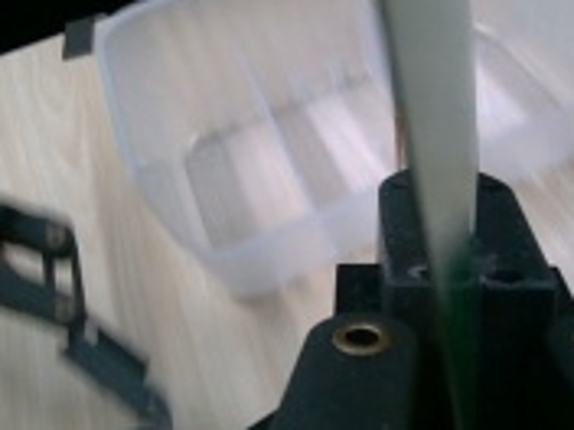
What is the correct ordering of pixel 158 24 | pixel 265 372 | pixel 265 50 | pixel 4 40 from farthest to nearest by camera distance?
pixel 4 40, pixel 265 50, pixel 158 24, pixel 265 372

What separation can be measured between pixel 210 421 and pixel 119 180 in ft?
0.554

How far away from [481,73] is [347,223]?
15.1cm

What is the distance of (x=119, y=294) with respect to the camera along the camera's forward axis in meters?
0.375

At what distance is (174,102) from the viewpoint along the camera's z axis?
1.341ft

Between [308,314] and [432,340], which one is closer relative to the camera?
[432,340]

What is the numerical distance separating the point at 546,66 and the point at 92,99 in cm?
29.3

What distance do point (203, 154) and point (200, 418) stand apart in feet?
0.528

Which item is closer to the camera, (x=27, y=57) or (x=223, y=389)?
(x=223, y=389)

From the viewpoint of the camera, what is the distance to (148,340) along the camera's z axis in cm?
35.3

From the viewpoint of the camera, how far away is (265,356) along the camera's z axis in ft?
1.091

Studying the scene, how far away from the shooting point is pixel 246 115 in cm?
43.0

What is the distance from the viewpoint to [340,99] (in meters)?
0.427

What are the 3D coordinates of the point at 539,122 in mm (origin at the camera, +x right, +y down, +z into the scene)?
(121, -44, 325)

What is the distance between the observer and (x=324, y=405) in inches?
2.50

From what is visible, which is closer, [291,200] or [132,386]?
[132,386]

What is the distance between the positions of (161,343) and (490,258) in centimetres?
28.8

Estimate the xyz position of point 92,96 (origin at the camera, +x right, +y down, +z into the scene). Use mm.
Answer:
(-128, -80, 486)

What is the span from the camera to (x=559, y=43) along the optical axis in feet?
1.226

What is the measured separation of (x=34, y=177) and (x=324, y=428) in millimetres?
418

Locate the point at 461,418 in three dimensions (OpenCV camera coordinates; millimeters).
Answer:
(19, 22, 77)

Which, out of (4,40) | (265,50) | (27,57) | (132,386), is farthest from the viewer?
(4,40)

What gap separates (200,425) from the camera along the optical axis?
1.046 feet
